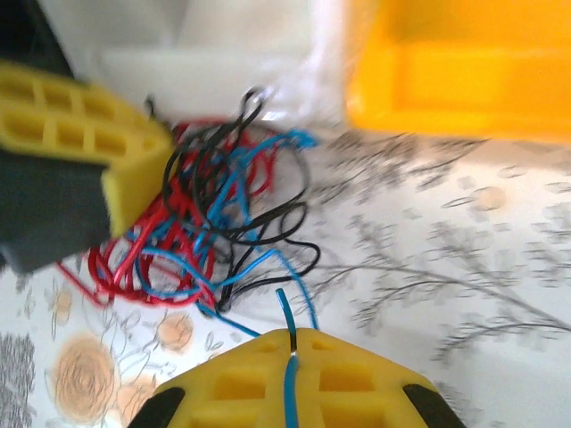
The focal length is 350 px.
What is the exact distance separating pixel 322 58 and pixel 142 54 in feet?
0.254

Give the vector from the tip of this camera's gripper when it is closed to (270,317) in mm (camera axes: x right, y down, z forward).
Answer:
(-9, 9, 56)

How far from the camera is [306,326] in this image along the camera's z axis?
0.143 metres

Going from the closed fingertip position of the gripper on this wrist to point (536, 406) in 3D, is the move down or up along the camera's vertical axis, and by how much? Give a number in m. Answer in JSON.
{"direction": "down", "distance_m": 0.028}

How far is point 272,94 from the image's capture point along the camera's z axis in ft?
0.416

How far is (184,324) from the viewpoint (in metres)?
0.161

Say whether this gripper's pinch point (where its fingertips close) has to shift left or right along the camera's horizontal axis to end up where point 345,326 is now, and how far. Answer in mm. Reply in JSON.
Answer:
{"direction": "right", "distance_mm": 22}

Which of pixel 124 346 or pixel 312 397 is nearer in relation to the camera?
pixel 312 397

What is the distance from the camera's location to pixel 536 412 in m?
0.114

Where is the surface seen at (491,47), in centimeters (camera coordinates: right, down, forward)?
(5.7, -4.7, 9.7)

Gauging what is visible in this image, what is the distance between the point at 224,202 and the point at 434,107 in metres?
0.087

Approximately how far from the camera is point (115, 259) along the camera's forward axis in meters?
0.174

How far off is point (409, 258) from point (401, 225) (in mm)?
14

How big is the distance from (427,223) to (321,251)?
44 millimetres

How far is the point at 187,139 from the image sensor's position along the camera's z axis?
0.138 meters

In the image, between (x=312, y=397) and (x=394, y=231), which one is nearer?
(x=312, y=397)

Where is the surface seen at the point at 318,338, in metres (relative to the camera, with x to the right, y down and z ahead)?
(0.007, 0.030, 0.083)

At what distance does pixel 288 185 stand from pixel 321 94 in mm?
50

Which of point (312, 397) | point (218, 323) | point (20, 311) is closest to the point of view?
point (312, 397)

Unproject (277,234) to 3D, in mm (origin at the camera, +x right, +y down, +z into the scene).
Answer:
(-5, 9, 155)

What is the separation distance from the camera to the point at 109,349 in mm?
171

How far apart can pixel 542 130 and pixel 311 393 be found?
9.9 centimetres

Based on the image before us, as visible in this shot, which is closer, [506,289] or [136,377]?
[506,289]

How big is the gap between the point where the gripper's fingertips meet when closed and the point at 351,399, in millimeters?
35

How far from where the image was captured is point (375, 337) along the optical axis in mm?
134

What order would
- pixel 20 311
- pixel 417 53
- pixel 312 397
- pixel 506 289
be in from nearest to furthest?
pixel 312 397
pixel 417 53
pixel 506 289
pixel 20 311

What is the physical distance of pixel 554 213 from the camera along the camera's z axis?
0.406 feet
